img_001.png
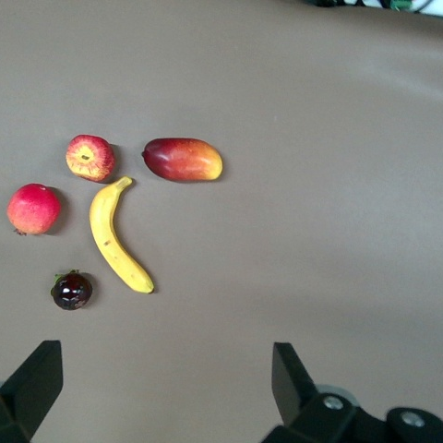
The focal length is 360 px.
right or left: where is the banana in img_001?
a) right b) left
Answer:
b
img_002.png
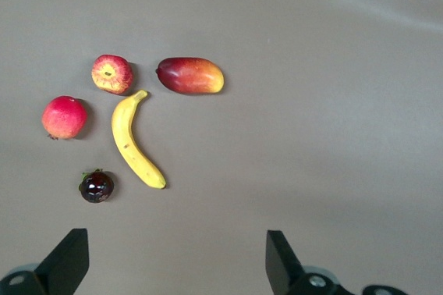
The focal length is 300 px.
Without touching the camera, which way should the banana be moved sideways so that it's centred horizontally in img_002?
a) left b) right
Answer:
b
